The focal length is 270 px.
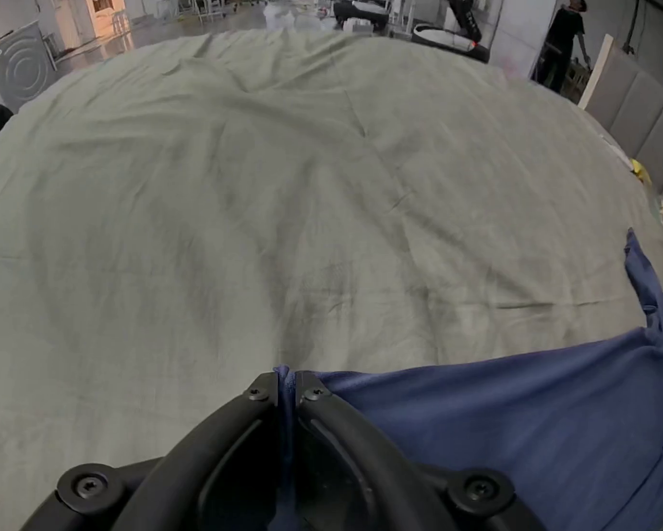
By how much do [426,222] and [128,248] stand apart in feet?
0.715

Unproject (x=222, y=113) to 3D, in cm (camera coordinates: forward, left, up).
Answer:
(25.2, 11.4, 16.7)

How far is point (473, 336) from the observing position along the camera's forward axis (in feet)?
0.513

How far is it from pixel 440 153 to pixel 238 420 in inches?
11.15

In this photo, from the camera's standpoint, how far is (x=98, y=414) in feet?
0.322

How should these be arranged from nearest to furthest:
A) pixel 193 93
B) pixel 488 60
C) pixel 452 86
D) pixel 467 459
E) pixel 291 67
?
1. pixel 467 459
2. pixel 193 93
3. pixel 291 67
4. pixel 452 86
5. pixel 488 60

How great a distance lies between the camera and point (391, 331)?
151 millimetres

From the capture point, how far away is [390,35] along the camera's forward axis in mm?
2550

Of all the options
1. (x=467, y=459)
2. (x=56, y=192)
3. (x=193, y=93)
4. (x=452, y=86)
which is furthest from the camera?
(x=452, y=86)

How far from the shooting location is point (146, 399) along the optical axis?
4.35 inches

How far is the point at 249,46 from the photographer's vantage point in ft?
1.364

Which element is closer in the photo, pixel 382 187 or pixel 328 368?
pixel 328 368

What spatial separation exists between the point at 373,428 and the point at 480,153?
1.022 feet

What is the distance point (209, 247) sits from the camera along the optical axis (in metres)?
0.163

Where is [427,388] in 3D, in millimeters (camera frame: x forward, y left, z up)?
(133, -53, -65)

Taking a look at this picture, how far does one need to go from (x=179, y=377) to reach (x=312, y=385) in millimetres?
78

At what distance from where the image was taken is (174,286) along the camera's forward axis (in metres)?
0.146

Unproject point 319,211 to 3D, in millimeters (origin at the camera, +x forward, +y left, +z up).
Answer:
(190, 8, 38)

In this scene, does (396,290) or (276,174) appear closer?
(396,290)

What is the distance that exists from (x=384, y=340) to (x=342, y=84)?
0.337 meters

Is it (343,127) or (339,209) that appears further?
(343,127)

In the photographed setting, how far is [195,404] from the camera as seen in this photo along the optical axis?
11.5 cm

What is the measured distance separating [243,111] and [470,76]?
0.536 meters
